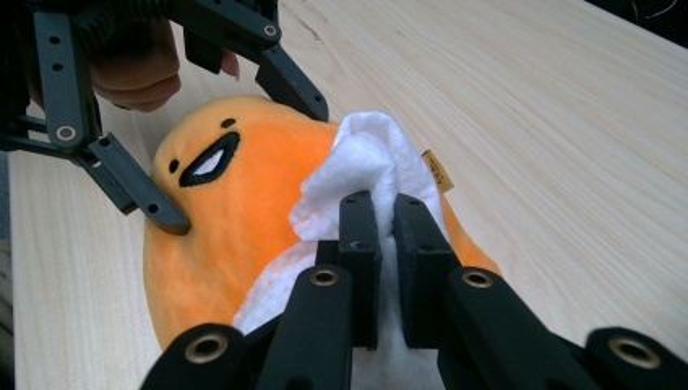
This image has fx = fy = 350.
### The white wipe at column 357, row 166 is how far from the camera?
10 centimetres from the camera.

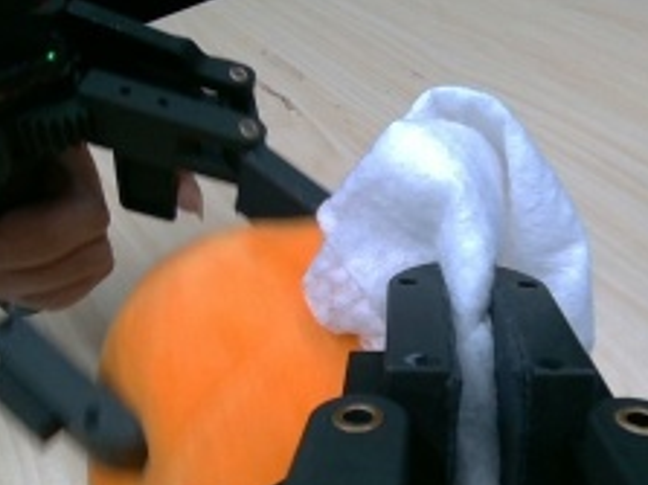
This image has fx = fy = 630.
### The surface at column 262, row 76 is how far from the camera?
44 centimetres from the camera.

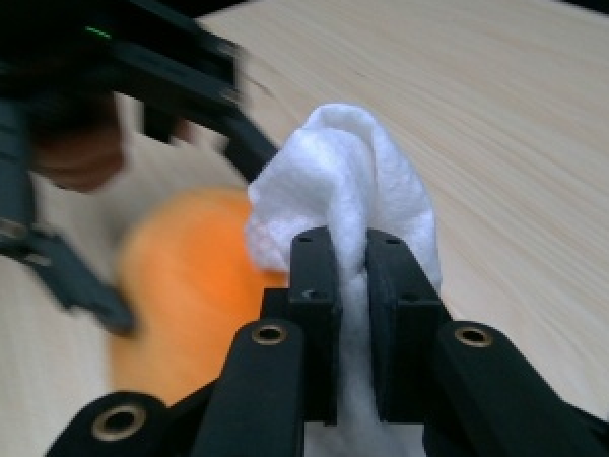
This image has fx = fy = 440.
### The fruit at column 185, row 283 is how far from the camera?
11 centimetres from the camera.

